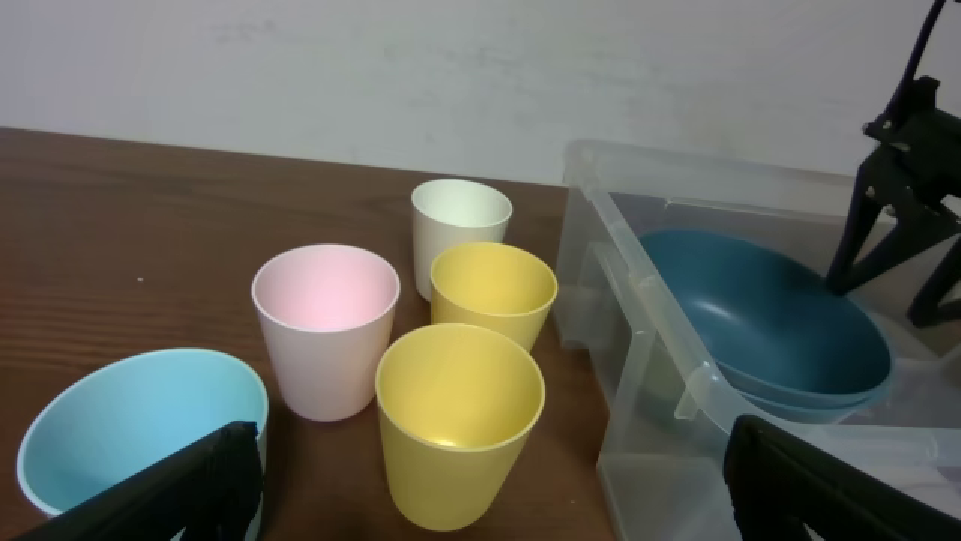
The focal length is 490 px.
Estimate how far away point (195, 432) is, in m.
0.219
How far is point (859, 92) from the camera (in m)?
0.591
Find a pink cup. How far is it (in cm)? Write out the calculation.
Pixel: (325, 290)
Edge pixels: (313, 245), (361, 409)
Span in pixels = √((361 − 313)² + (409 − 245)²) = 171 px
Actual span ≈ 9.9 cm
Depth = focal length × actual span / span in pixels = 490 × 9.9 / 171 = 28.4 cm
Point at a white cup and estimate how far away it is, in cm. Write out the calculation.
Pixel: (461, 209)
Edge pixels: (413, 240), (502, 237)
Span in pixels = √((502 − 413)² + (240 − 237)²) = 89 px
Actual span ≈ 6.6 cm
Depth = focal length × actual span / span in pixels = 490 × 6.6 / 89 = 36.3 cm
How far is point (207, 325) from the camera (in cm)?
33.4
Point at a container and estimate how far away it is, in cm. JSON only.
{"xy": [646, 193], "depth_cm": 38.5}
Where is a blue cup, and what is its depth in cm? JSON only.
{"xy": [161, 397], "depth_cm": 20.8}
